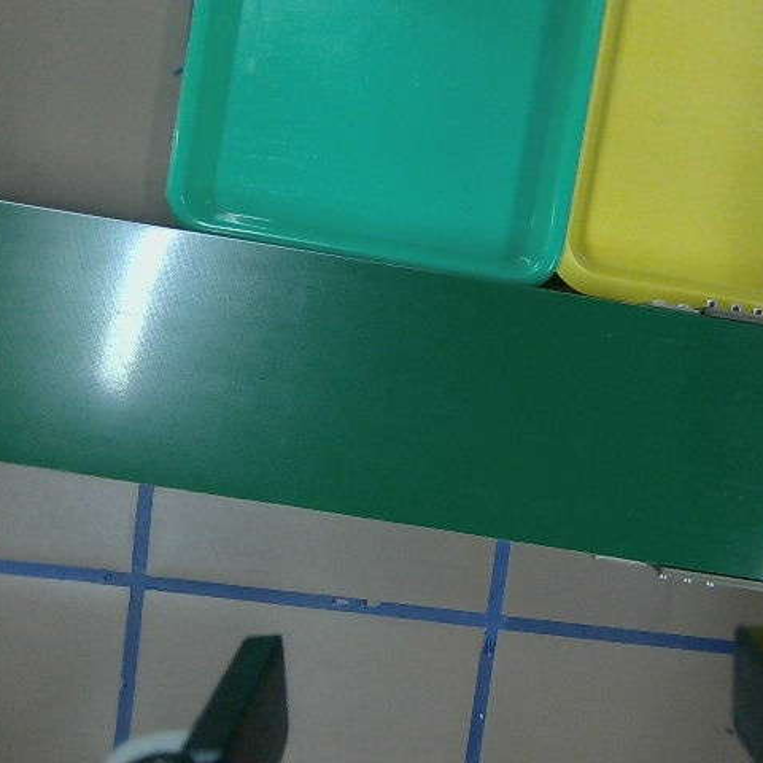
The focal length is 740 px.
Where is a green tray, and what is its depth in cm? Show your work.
Pixel: (391, 131)
Edges: (182, 84), (578, 144)
Span in the image = √((578 − 182)² + (144 − 84)²) = 401 px
Actual span ≈ 24.9 cm
Distance = focal length × actual span / span in the image = 740 × 24.9 / 401 = 46.0 cm
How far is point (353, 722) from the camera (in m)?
0.51
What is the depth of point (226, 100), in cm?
47.9
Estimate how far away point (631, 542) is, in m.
0.44
